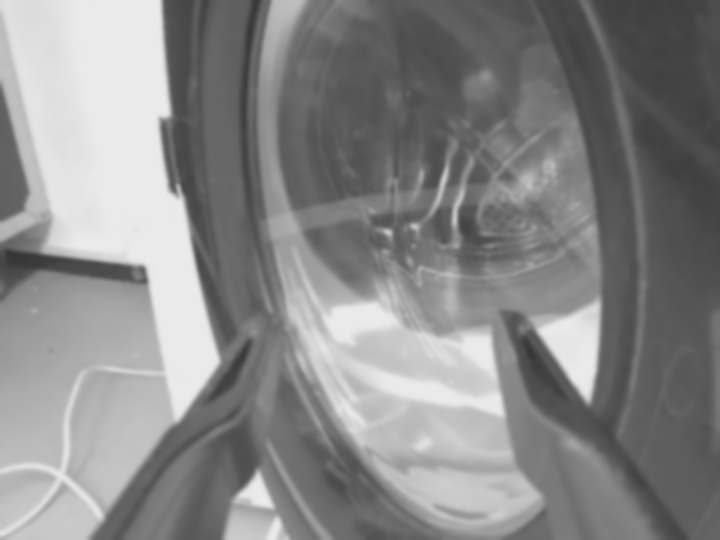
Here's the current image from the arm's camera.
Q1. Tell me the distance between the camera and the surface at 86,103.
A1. Roughly 108.1cm

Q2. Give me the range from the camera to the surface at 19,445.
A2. Roughly 79.0cm

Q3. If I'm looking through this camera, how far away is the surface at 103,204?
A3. Roughly 117.4cm

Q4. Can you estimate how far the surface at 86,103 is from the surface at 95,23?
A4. Roughly 15.5cm

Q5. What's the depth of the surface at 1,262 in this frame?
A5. Roughly 117.1cm

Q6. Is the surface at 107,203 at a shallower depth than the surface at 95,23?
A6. Nope

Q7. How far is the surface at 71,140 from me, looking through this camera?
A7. Roughly 112.4cm

